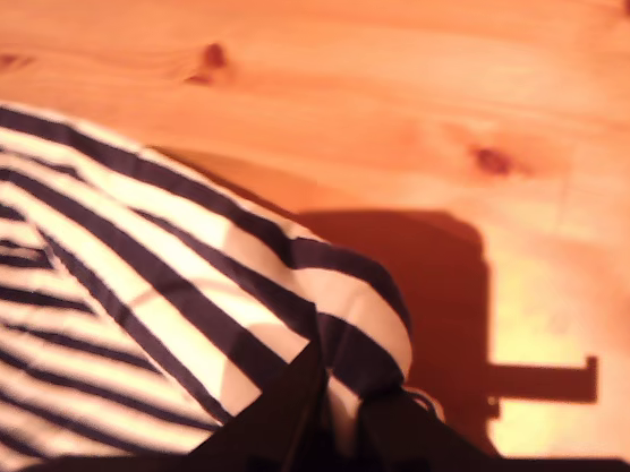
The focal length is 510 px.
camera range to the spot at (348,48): 28.0cm
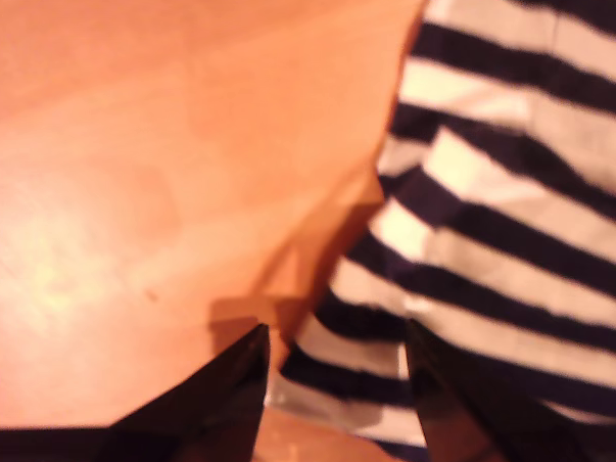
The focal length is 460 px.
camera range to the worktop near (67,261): 14.2cm
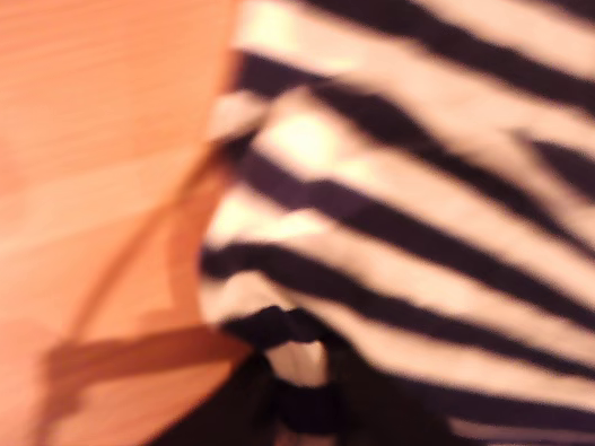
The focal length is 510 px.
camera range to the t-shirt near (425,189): 12.5cm
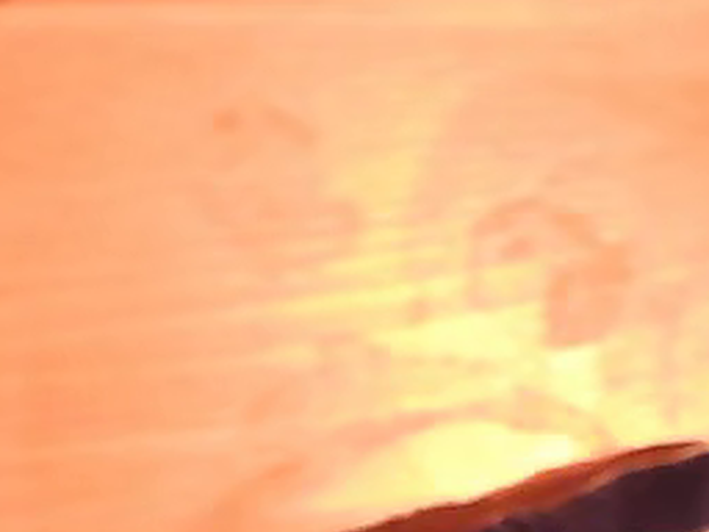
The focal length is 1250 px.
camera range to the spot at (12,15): 14.1cm
